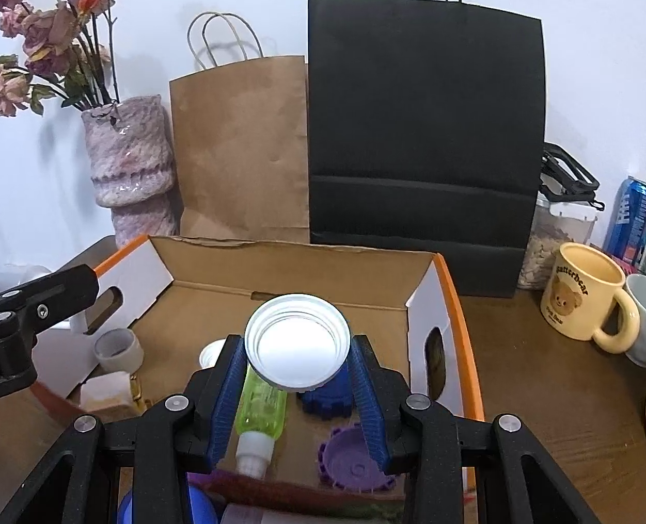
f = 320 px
What is the depth value of the white cap at (297,348)? [centimetres] Digits only. Answer: 11.2
Guess how far the surface at (339,36) is from the lens. [centimetres] Digits only. Answer: 25.2
Depth of the surface at (196,57) minus depth of the surface at (327,109)? [centimetres] Digits only. Answer: 7.8
